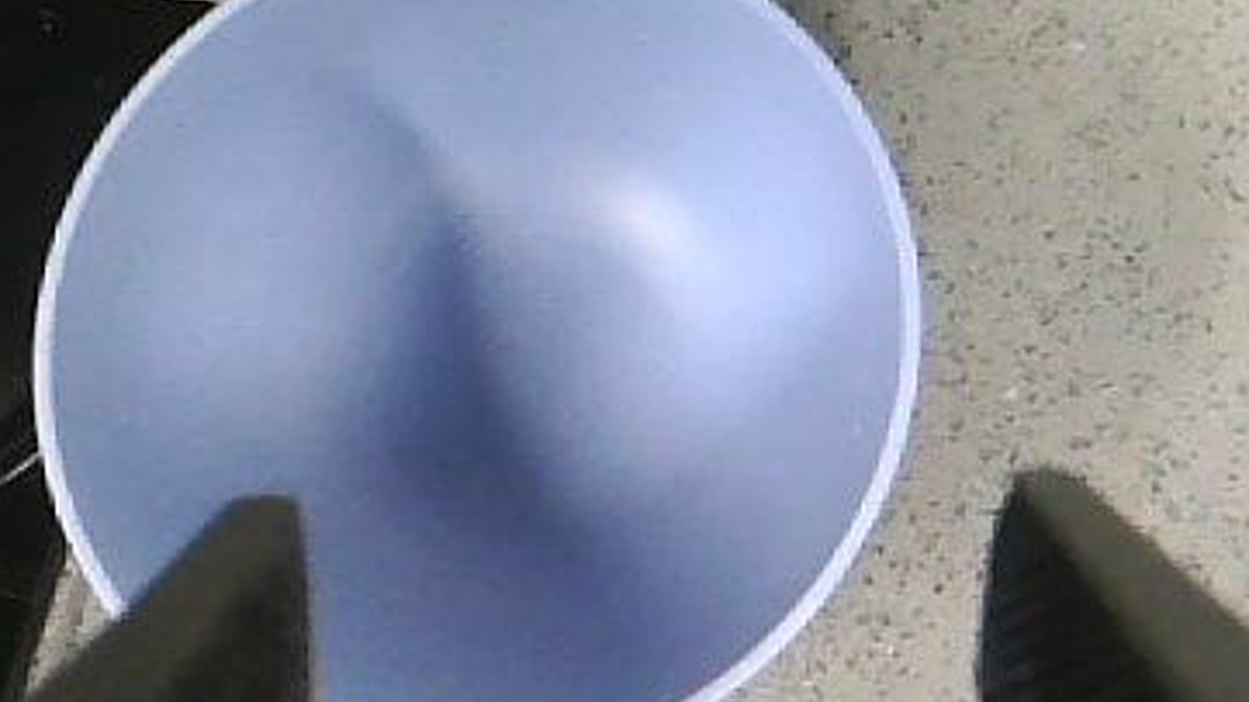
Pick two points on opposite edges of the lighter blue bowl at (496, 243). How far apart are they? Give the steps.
Actual size ~ 14.8 cm
Edge pixels: (145, 82), (826, 593)
Apparent size = sqrt((826 - 145)**2 + (593 - 82)**2) = 851 px
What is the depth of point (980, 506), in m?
0.34
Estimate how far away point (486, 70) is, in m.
0.34
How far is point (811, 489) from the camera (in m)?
0.28
